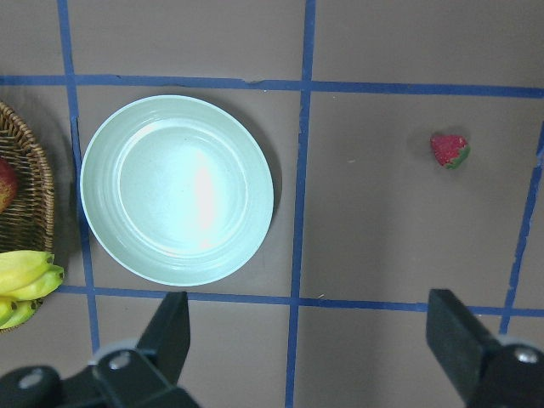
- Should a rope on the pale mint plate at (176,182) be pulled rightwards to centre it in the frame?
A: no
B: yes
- B
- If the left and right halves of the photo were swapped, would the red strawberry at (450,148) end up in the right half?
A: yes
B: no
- B
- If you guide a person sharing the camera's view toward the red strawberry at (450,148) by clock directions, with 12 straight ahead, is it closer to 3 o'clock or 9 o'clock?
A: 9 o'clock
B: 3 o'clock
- B
